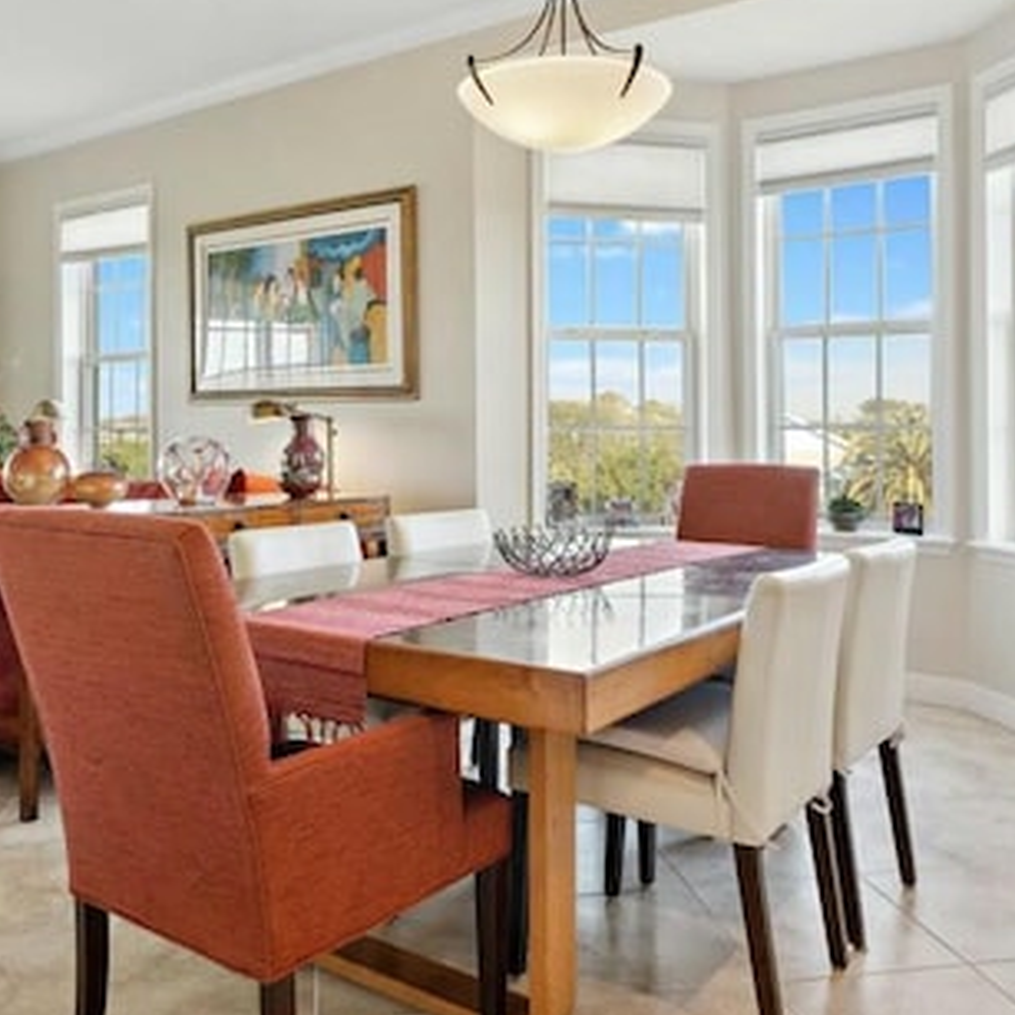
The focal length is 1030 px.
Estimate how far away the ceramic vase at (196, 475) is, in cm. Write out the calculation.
Endpoints: (159, 471), (232, 471)
Actual size ≈ 27.3 cm
Size in the image = 232 - 159 = 73 px
Distance = focal length * actual size / size in the image = 1030 * 27.3 / 73 = 385.2 cm
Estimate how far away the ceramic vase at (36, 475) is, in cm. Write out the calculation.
Endpoints: (2, 475), (70, 475)
Actual size ≈ 21.5 cm
Size in the image = 70 - 2 = 68 px
Distance = focal length * actual size / size in the image = 1030 * 21.5 / 68 = 325.7 cm
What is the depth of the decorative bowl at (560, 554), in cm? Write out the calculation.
Endpoints: (494, 548), (611, 548)
Actual size ≈ 29.3 cm
Size in the image = 611 - 494 = 117 px
Distance = focal length * actual size / size in the image = 1030 * 29.3 / 117 = 257.9 cm
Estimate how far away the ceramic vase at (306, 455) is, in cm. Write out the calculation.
Endpoints: (307, 412), (298, 500)
Actual size ≈ 36.8 cm
Size in the image = sqrt((307 - 298)^2 + (500 - 412)^2) = 88 px
Distance = focal length * actual size / size in the image = 1030 * 36.8 / 88 = 430.7 cm
